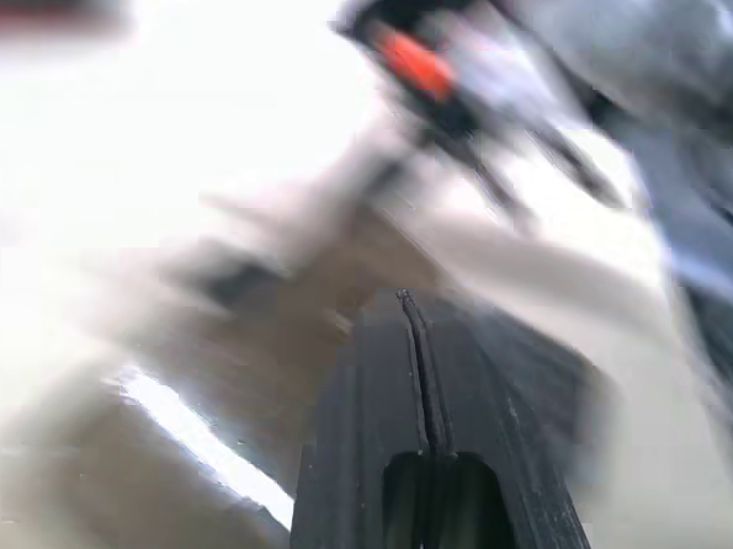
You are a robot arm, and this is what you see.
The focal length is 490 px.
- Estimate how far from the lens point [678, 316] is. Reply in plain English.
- From the lens, point [678, 316] is about 374mm away.
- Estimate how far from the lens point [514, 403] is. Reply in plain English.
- From the lens, point [514, 403] is about 64mm away.
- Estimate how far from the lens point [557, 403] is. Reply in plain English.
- From the lens, point [557, 403] is about 225mm away.
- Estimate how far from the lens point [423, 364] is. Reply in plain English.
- From the lens, point [423, 364] is about 68mm away.
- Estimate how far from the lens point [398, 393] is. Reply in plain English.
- From the lens, point [398, 393] is about 64mm away.
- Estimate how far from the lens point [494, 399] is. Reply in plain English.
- From the lens, point [494, 399] is about 64mm away.
